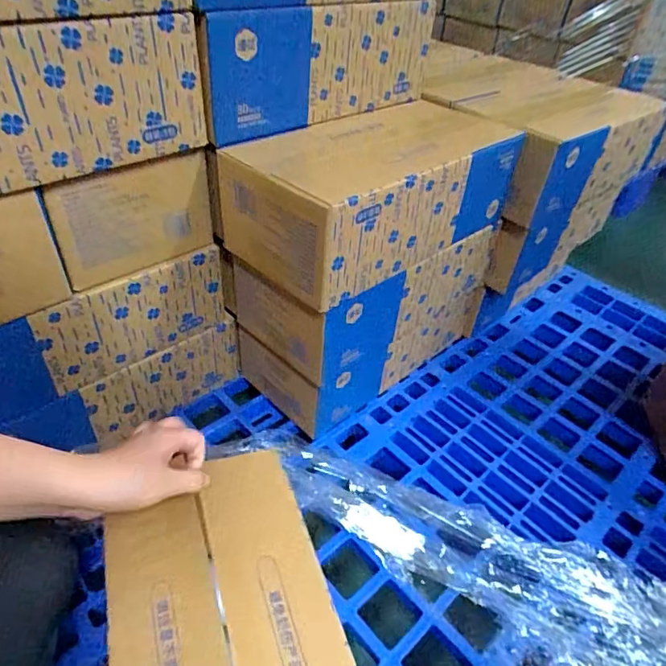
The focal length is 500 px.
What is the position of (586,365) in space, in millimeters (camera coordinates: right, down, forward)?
(418, 54, 817)

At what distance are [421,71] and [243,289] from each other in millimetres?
384

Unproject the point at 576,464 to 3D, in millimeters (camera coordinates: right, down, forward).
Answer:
(326, 176, 664)

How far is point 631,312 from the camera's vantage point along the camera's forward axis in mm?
916

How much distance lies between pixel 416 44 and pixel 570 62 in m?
0.61

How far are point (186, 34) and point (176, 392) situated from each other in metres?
0.42

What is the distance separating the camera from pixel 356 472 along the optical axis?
60.9cm

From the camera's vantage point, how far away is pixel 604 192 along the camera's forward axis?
0.77 m

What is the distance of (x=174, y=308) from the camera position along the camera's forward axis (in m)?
0.58

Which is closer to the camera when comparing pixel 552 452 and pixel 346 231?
pixel 346 231

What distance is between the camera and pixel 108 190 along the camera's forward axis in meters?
0.46

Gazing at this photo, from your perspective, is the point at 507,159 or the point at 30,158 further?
the point at 507,159

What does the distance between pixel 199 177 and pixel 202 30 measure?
134 millimetres

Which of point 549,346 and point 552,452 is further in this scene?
point 549,346

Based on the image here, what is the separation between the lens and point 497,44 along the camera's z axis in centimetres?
118.3

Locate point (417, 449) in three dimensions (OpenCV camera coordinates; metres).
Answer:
(0.114, 0.156, 0.666)

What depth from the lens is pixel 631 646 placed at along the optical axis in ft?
1.58

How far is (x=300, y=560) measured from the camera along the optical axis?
0.42 m

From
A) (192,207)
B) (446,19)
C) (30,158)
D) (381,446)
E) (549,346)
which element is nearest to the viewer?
(30,158)

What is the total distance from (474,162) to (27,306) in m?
0.47

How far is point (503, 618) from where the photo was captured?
50.3 centimetres

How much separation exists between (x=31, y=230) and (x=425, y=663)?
660 millimetres

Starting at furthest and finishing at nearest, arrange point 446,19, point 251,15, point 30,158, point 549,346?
1. point 446,19
2. point 549,346
3. point 251,15
4. point 30,158
